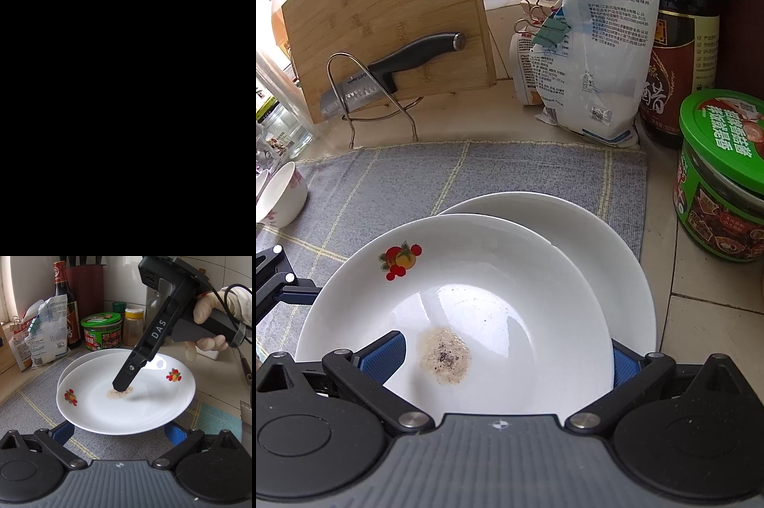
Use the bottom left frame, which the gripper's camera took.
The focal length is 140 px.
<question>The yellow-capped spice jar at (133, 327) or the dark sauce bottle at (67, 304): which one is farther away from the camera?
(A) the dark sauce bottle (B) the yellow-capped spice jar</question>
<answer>B</answer>
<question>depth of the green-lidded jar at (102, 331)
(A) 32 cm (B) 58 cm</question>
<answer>A</answer>
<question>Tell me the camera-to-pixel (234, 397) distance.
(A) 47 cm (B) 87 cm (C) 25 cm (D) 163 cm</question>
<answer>C</answer>
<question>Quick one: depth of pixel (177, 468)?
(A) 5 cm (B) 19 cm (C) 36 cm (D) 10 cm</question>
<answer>A</answer>
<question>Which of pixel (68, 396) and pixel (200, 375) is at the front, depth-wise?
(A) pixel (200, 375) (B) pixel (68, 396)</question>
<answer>B</answer>
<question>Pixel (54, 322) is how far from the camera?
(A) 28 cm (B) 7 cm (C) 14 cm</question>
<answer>A</answer>
